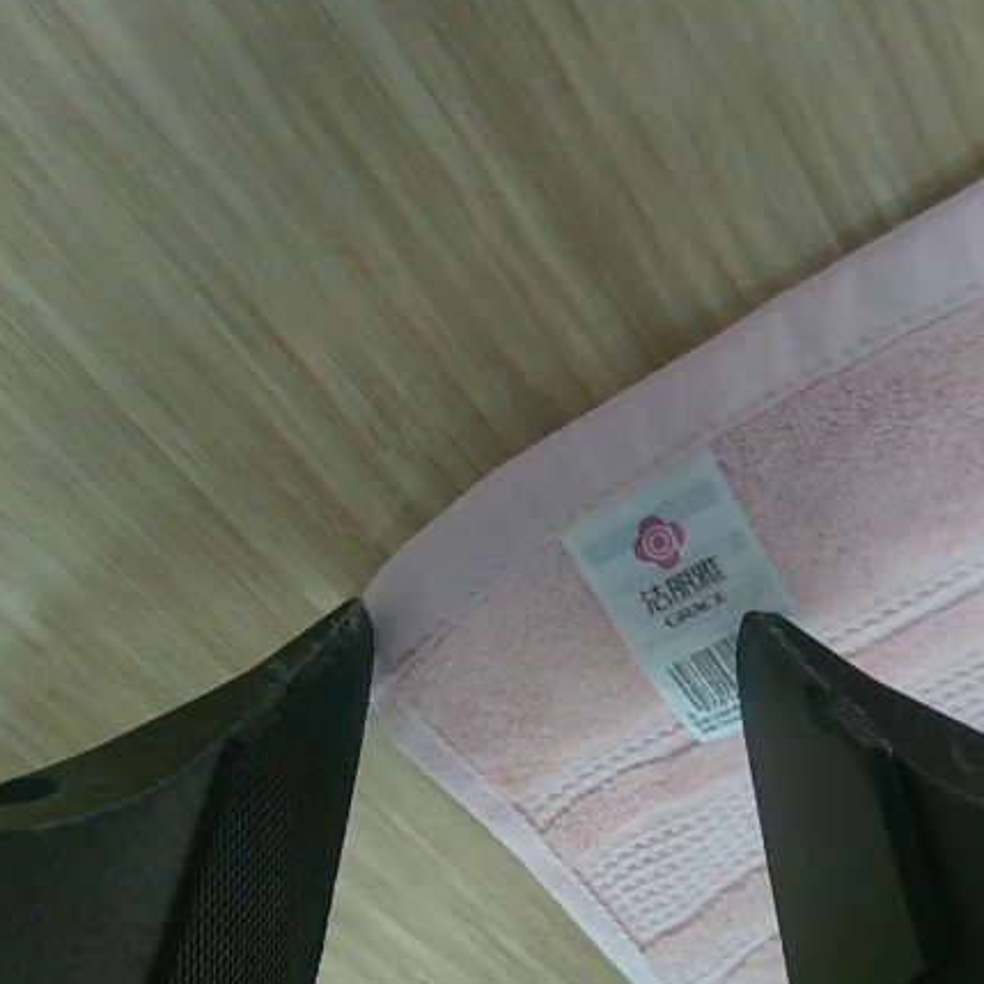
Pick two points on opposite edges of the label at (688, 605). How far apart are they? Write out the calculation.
Real size ≈ 3.1 cm
Opposite edges: (627, 644), (767, 557)
Apparent size = sqrt((767 - 627)^2 + (644 - 557)^2) = 165 px
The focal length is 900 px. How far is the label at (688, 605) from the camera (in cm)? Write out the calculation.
Distance = focal length * real size / apparent size = 900 * 3.1 / 165 = 16.9 cm
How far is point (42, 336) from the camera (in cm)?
13.5
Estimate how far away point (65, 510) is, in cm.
14.7
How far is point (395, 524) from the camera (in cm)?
15.4
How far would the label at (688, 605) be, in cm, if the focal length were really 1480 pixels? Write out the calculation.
Distance = focal length * real size / apparent size = 1480 * 3.1 / 165 = 27.8 cm
